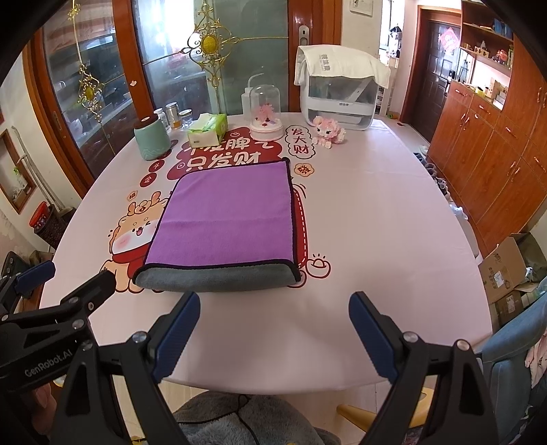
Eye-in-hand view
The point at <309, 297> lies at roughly 31.5 cm from the camera.
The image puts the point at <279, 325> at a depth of 29.1 cm.
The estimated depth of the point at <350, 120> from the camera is 61.8 cm.
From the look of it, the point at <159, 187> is 49.0 cm from the camera.
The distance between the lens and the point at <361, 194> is 44.7 cm.
